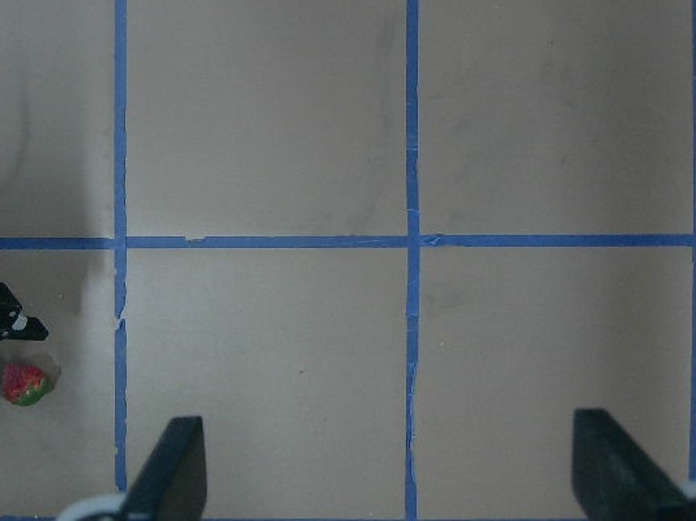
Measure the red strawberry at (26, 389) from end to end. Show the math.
Physical span ≈ 3.2 cm
Edge pixels: (26, 364), (26, 405)
Span in the image = 405 - 364 = 41 px
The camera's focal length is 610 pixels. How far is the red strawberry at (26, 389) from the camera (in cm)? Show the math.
Distance from the camera = focal length × physical span / span in the image = 610 × 3.2 / 41 = 47.6 cm
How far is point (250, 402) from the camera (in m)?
0.505
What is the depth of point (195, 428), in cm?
14.1
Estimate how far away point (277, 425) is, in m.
0.505
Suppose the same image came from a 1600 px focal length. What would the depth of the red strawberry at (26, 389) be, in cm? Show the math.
Distance from the camera = focal length × physical span / span in the image = 1600 × 3.2 / 41 = 124.9 cm
